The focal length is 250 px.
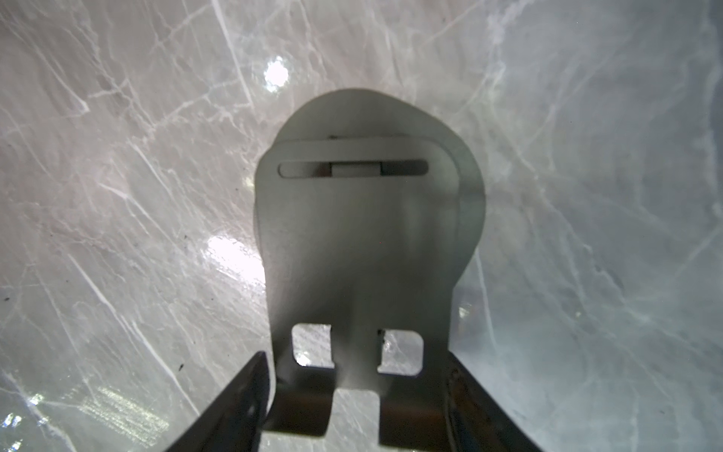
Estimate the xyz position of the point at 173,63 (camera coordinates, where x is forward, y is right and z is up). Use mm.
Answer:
(93, -67, 54)

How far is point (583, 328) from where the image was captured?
97mm

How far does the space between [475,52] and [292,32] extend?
6.1 cm

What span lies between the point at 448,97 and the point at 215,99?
84 mm

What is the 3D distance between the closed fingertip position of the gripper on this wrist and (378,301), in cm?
3.0

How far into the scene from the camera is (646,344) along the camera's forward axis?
0.10m

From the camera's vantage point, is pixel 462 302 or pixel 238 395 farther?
pixel 462 302

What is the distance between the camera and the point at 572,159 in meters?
0.08

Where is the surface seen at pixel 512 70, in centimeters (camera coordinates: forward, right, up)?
(8.0, 5.1, 4.4)

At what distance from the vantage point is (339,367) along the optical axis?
0.09 m

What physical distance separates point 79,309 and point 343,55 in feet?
0.56

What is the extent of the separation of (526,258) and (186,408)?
0.18 m

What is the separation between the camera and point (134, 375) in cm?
13.3

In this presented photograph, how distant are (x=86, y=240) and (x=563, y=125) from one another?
0.652 feet

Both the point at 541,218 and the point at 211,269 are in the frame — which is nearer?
the point at 541,218

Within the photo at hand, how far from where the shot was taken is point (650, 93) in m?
0.08

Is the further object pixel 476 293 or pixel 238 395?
pixel 476 293

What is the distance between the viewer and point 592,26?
0.07 m

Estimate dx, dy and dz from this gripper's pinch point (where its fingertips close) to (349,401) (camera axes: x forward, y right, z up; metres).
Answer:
(0.024, -0.003, -0.028)

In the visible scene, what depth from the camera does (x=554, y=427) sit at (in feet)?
0.35

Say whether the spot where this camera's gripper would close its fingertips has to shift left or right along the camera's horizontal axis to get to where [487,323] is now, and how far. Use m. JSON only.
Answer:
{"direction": "right", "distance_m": 0.053}

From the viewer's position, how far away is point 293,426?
8.8cm

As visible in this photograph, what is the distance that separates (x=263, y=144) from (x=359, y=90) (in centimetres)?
4.0

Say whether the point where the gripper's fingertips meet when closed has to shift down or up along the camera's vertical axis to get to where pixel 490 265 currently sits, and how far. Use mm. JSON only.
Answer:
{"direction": "up", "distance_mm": 35}

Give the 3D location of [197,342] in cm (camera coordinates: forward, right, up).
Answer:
(12.2, -7.6, -5.5)
